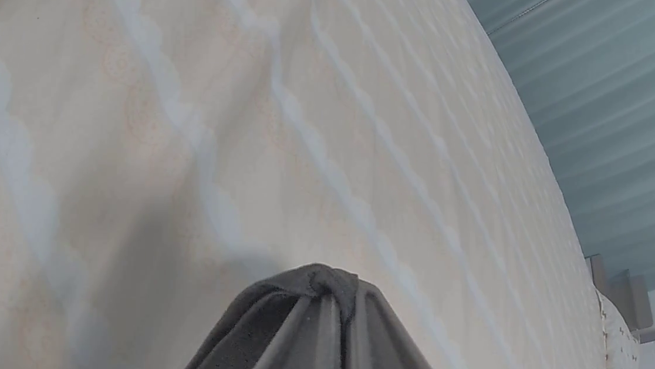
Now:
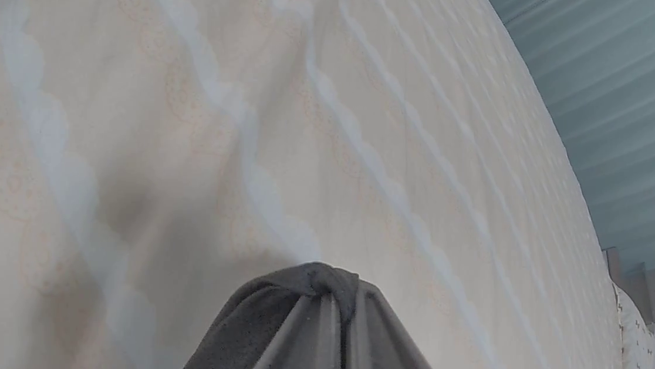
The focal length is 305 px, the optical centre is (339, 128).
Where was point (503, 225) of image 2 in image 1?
[477, 239]
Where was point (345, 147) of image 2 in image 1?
[309, 166]
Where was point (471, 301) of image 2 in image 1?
[439, 316]
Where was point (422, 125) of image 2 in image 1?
[393, 141]
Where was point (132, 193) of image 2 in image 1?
[91, 214]
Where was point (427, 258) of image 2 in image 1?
[392, 275]
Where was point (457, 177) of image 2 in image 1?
[428, 192]
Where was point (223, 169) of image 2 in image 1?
[180, 190]
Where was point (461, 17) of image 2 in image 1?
[442, 28]
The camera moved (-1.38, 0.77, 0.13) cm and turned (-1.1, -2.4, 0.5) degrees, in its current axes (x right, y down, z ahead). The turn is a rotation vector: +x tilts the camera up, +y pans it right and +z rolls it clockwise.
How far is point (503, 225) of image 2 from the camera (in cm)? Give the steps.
Same point in image 1: (477, 239)
Lens distortion: too large to triangulate
Depth ≈ 29.2 cm
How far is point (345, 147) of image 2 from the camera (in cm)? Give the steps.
Same point in image 1: (309, 166)
Lens distortion: small
Without the rotation = (309, 166) rotated by (1.1, 2.4, -0.5) degrees = (322, 160)
Disparity in x = 322 − 345 = -23 px
Pixels from centre = 322 − 339 = -17 px
Depth = (focal length × move right − pixels from centre × move ahead) / disparity = (305 × (-1.38) − (-17) × 0.13) / (-23) = (-420.9 − (-2.21)) / (-23) = -418.69 / (-23) = 18.2 cm
